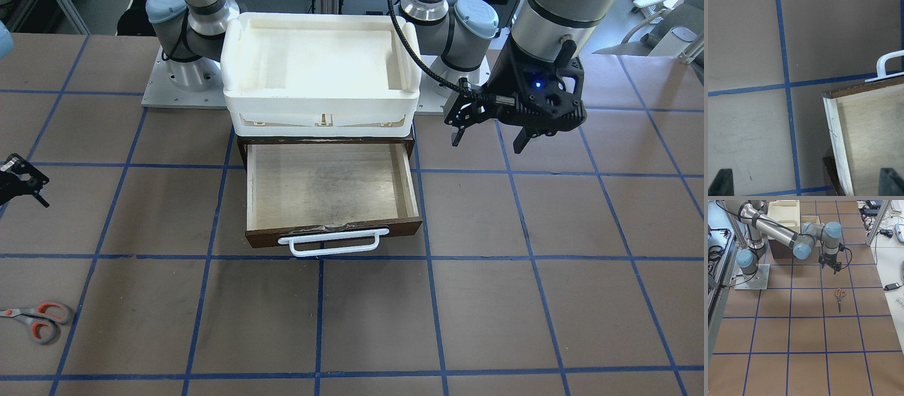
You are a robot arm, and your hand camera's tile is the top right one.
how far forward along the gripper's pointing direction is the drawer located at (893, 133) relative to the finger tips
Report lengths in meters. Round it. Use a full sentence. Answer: The drawer located at (893, 133) lies ahead of the gripper tips, along the gripper axis, by 0.23 meters.
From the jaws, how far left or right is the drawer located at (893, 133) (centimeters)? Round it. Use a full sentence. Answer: I need to move sideways to line up with the drawer located at (893, 133), and the move is 15 centimeters right.
